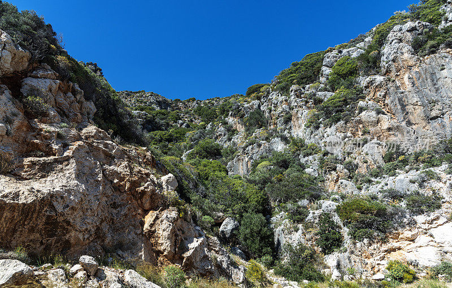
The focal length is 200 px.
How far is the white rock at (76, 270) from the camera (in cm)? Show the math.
Opposite edges: (69, 272), (82, 266)
Physical span: about 38.4 cm
Span in pixels = sqrt((82 - 69)^2 + (272 - 266)^2) = 14 px
Depth = focal length * physical span / span in pixels = 200 * 38.4 / 14 = 548.6 cm
